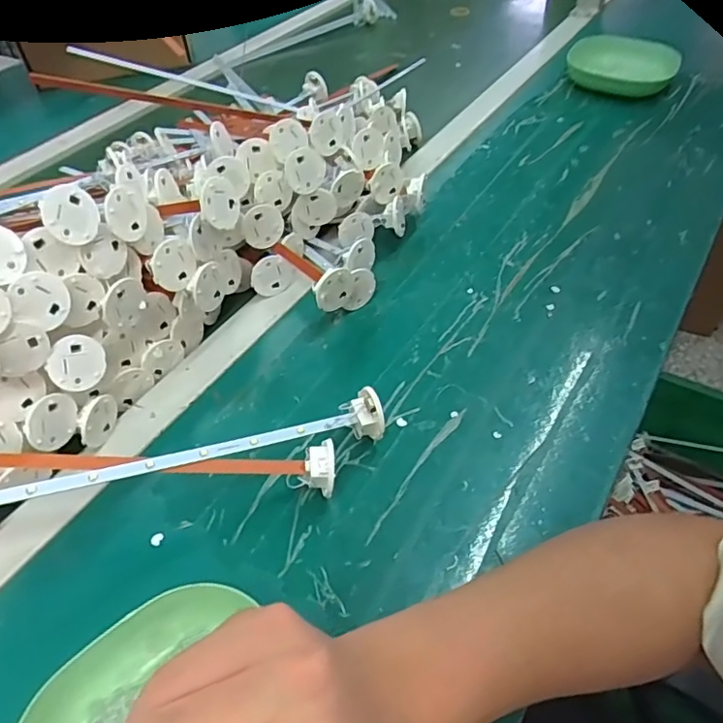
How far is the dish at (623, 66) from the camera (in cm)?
72.5
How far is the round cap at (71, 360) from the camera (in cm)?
39.6
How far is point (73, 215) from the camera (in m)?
0.376
